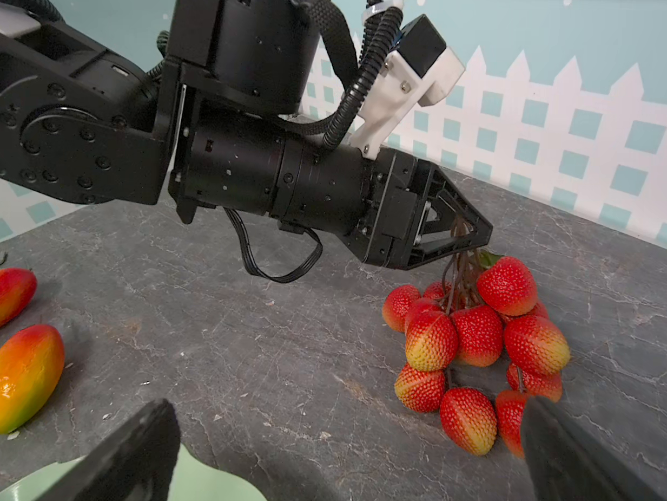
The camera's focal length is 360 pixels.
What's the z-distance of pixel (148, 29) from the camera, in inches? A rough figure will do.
The camera is 24 inches from pixel (148, 29).
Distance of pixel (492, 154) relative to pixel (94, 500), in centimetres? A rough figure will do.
Around 57 centimetres, point to point.
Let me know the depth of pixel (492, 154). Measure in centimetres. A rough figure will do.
Close to 53 centimetres.
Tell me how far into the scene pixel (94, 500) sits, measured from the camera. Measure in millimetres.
The camera is 70 millimetres from pixel (94, 500).
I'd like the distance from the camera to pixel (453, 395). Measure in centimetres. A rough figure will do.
That's 26 centimetres.
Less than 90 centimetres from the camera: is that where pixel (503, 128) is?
Yes
